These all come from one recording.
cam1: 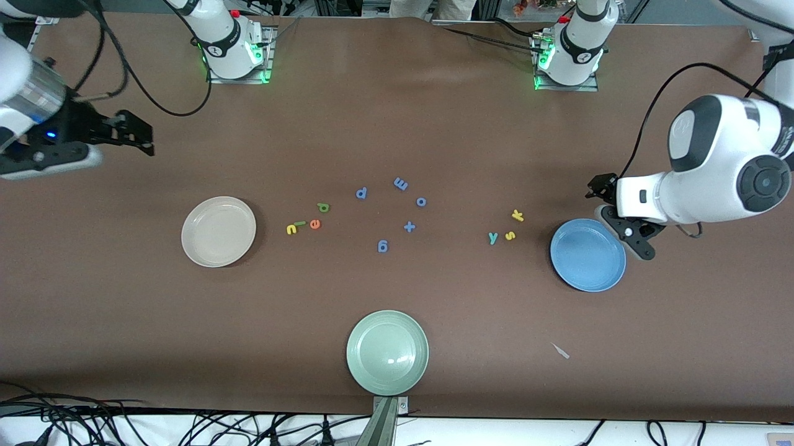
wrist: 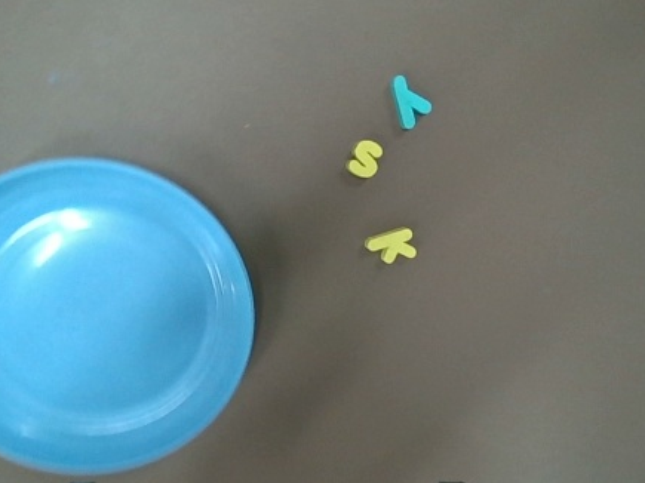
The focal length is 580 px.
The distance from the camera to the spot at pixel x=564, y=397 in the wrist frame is 46.8 cm.
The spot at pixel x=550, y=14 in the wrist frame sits 41.1 cm from the camera.
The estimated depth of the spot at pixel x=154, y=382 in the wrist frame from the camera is 37.2 cm.
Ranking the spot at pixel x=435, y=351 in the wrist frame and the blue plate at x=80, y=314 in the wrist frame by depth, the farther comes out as the spot at pixel x=435, y=351 in the wrist frame.
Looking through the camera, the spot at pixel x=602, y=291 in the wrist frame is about 46.0 cm away.
